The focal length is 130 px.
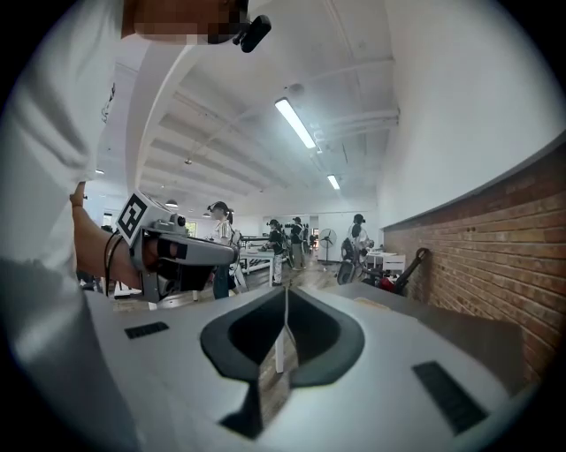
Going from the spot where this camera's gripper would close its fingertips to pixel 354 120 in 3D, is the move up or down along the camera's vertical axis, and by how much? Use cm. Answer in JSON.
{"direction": "up", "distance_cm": 153.6}

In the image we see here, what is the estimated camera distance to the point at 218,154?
363.6 centimetres

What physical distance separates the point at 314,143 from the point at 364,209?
12.467 ft

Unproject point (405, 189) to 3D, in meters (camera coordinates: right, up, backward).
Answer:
(1.880, 0.505, -1.649)

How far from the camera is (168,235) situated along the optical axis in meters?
0.145

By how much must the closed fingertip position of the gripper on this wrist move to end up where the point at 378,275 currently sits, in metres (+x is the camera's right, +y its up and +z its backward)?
(1.127, -0.609, -1.258)

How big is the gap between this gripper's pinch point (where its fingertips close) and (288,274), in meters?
4.050

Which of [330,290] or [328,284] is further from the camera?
[328,284]

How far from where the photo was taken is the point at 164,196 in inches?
206.38

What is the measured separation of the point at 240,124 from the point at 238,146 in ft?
3.156

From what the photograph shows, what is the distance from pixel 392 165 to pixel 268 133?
2.819 meters

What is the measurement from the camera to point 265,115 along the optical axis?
2.232 meters

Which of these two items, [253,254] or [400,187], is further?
[253,254]

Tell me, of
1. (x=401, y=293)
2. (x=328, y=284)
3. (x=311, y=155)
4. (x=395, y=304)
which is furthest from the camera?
(x=328, y=284)

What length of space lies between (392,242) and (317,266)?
9.267 feet

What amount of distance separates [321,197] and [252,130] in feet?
12.651

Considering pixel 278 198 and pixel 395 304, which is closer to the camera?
pixel 395 304

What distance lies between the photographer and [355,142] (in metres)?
2.542

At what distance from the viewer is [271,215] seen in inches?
230.19

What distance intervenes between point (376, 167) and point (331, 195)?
7.466ft

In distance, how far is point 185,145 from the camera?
288.4 cm

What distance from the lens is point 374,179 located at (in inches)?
167.04

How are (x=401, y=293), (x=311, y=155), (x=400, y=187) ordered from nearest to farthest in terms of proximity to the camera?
(x=401, y=293), (x=400, y=187), (x=311, y=155)

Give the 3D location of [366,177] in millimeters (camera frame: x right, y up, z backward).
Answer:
(2905, 1570, -4247)

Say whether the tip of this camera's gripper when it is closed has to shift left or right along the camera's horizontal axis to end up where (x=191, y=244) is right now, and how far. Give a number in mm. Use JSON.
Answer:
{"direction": "left", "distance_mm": 112}

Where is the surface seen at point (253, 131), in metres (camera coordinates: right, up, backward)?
(-0.756, 2.099, -2.737)

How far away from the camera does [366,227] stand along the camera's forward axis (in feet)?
15.822
